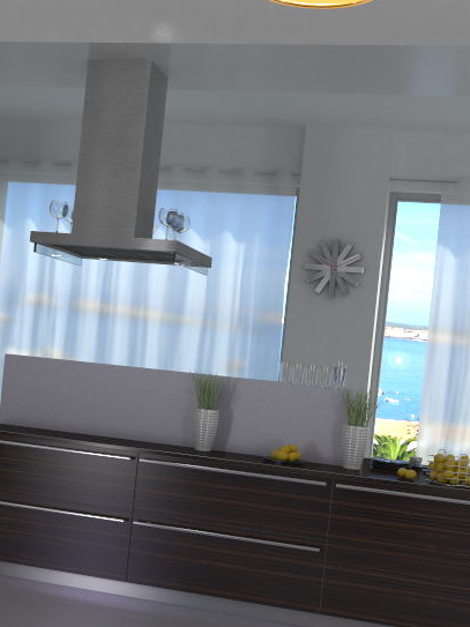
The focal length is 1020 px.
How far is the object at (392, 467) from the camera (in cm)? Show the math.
Edges: (370, 465), (409, 468)
Actual size ≈ 23.0 cm
Apparent size = sqrt((409 - 370)^2 + (468 - 465)^2) = 39 px
Distance from the camera = focal length * actual size / apparent size = 1020 * 23.0 / 39 = 601.5 cm
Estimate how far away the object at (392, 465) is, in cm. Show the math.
Edges: (370, 464), (410, 464)
Actual size ≈ 23.3 cm
Apparent size = 410 - 370 = 40 px
Distance from the camera = focal length * actual size / apparent size = 1020 * 23.3 / 40 = 594.1 cm
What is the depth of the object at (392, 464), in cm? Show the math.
Edges: (370, 464), (410, 464)
Actual size ≈ 23.4 cm
Apparent size = 410 - 370 = 40 px
Distance from the camera = focal length * actual size / apparent size = 1020 * 23.4 / 40 = 596.7 cm
